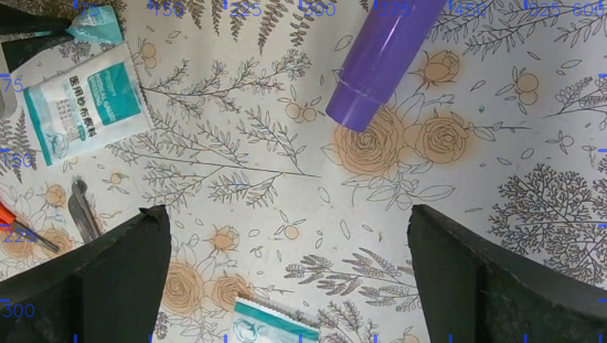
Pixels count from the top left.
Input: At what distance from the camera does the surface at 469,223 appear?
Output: 27.4 cm
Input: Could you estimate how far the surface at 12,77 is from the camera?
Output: 34.1 cm
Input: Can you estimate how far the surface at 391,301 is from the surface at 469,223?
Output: 6.9 cm
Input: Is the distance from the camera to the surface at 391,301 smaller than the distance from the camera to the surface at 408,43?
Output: No
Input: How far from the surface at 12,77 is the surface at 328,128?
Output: 23.9 cm
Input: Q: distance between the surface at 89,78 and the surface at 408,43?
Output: 21.6 cm
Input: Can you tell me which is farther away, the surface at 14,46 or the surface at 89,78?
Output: The surface at 89,78
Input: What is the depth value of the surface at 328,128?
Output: 28.5 cm
